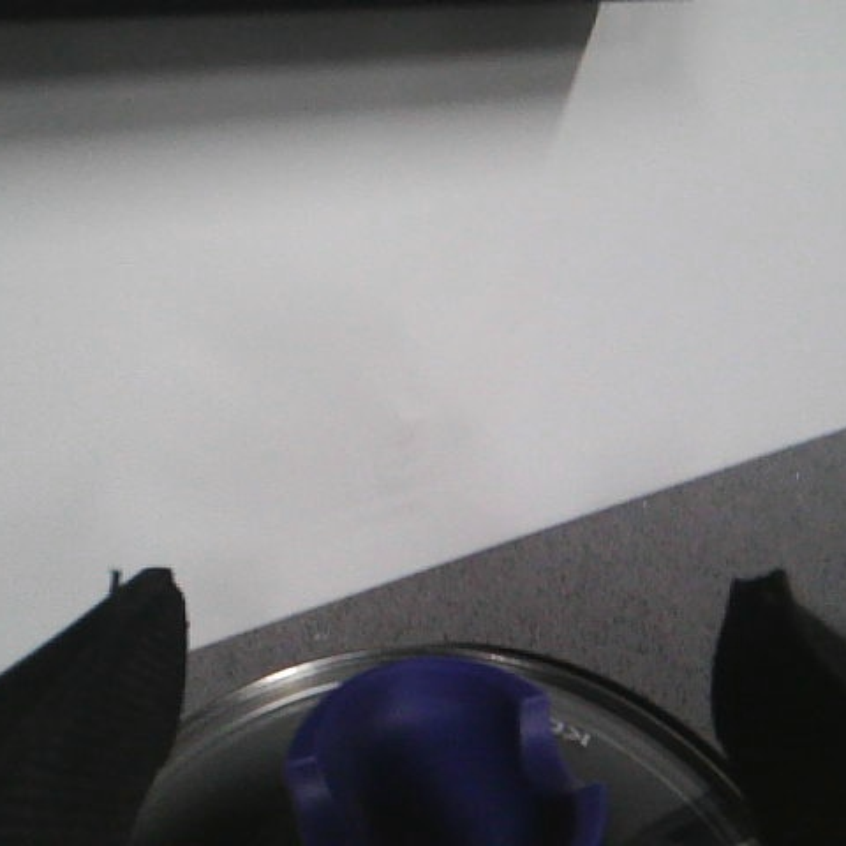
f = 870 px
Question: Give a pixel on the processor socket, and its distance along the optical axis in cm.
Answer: I'd need a view that shows the processor socket, and this one doesn't.

